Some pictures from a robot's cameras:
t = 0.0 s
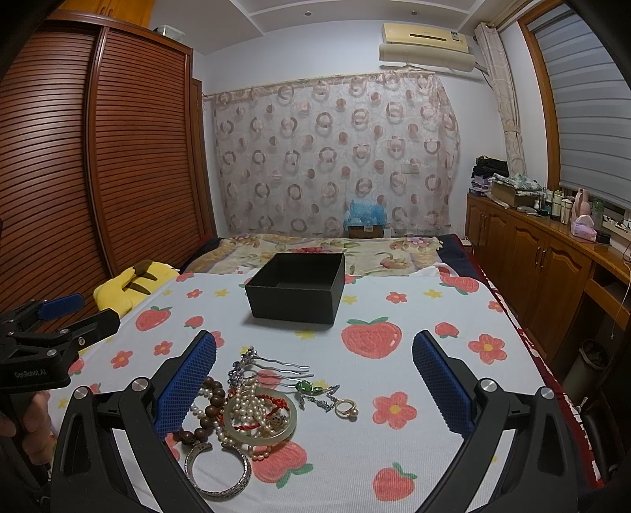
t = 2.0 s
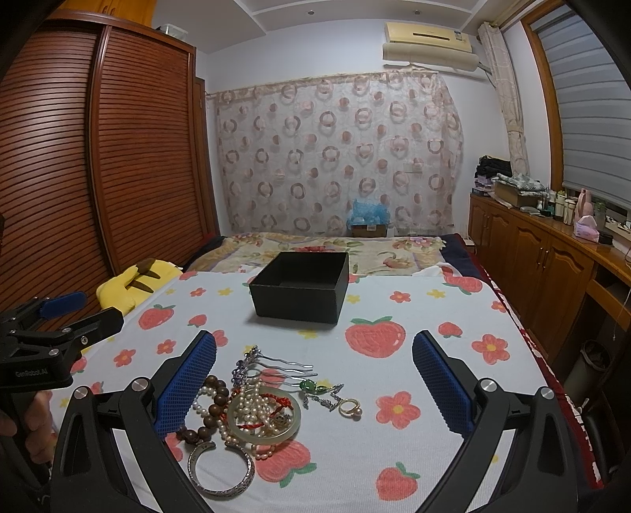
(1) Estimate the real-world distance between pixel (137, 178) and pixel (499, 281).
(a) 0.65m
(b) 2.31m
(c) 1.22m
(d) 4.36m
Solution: b
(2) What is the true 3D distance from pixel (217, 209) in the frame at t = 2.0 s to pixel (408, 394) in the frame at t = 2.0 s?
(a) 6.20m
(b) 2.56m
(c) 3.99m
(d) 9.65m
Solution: b
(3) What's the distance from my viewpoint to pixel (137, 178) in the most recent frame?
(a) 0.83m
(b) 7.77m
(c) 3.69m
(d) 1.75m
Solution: a
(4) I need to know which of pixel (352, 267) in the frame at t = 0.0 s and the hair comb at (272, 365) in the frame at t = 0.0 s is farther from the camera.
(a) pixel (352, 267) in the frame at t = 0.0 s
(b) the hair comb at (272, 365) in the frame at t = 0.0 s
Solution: a
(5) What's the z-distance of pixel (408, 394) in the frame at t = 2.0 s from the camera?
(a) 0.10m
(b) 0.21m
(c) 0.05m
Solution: b
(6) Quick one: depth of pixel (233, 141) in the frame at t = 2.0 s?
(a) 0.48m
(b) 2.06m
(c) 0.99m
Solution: b
